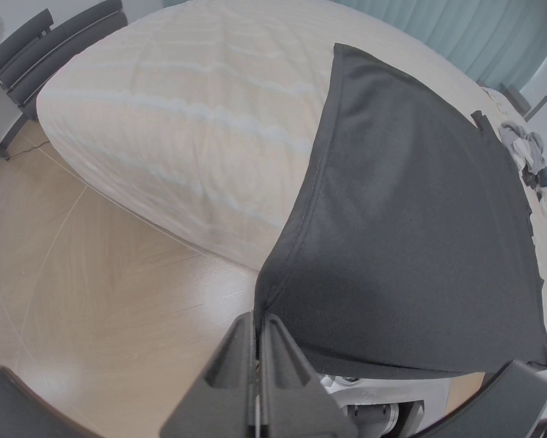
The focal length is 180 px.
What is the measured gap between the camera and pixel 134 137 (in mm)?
149

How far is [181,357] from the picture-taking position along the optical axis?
0.400 meters

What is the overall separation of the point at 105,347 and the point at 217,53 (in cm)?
79.0

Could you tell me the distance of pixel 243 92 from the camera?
167mm

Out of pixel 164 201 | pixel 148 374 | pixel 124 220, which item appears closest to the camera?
pixel 164 201

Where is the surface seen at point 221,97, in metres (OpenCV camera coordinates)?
(-0.050, -0.121, 0.160)

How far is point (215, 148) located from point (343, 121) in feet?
0.403

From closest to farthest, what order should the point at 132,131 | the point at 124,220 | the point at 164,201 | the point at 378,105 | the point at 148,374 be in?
the point at 132,131
the point at 378,105
the point at 164,201
the point at 148,374
the point at 124,220

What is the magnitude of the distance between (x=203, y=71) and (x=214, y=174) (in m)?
0.144

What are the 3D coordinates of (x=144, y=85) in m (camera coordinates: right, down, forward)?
(-0.150, -0.162, 0.161)

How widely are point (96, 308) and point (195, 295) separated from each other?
0.361 meters

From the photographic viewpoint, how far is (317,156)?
0.501 feet

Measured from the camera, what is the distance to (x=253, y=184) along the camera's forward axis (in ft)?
0.496

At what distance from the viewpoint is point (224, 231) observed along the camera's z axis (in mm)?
223

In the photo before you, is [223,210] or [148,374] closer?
[223,210]

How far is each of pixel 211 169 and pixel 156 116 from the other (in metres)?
0.086

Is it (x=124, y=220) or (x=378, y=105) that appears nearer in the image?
(x=378, y=105)

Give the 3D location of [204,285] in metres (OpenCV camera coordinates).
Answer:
(-0.195, 0.189, 0.485)

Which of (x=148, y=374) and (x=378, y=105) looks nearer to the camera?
(x=378, y=105)

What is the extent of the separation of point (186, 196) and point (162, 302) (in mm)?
436

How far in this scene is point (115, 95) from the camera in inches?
5.96

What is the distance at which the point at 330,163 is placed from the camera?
0.152m

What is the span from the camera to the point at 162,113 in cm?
15.1
